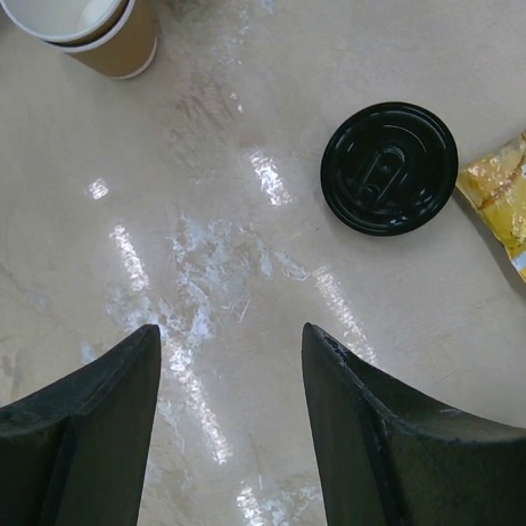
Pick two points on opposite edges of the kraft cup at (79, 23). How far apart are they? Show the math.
Real size ≈ 6.3 cm
Edges: (15, 23), (115, 23)
Apparent size = 115 − 15 = 100 px
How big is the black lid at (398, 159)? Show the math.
Real size ≈ 9.1 cm
Edges: (340, 218), (439, 119)
Apparent size = √((439 − 340)² + (218 − 119)²) = 140 px
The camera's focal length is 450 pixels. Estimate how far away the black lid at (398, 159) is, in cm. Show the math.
Depth = focal length × real size / apparent size = 450 × 9.1 / 140 = 29.2 cm
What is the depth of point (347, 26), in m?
0.363
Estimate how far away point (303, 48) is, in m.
0.368
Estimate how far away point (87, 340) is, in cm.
38.4
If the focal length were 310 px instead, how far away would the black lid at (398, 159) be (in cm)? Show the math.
Depth = focal length × real size / apparent size = 310 × 9.1 / 140 = 20.1 cm
